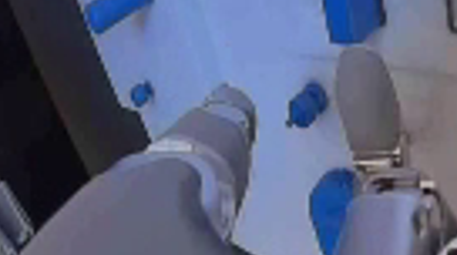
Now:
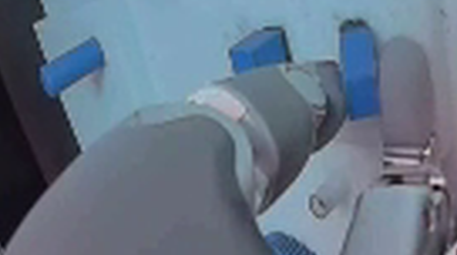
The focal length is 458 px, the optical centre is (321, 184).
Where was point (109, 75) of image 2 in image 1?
[156, 11]
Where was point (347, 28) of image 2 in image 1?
out of view
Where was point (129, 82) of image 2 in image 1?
[180, 17]
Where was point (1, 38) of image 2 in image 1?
out of view
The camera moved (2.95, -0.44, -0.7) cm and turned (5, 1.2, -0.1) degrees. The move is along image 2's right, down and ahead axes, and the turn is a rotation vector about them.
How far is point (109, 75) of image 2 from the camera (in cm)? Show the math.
Same point in image 1: (156, 11)
Lens distortion: too large to triangulate
Estimated depth ≈ 27.3 cm
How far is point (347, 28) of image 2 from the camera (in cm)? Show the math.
Same point in image 1: out of view, so can't triangulate
Estimated depth ≈ 15.0 cm
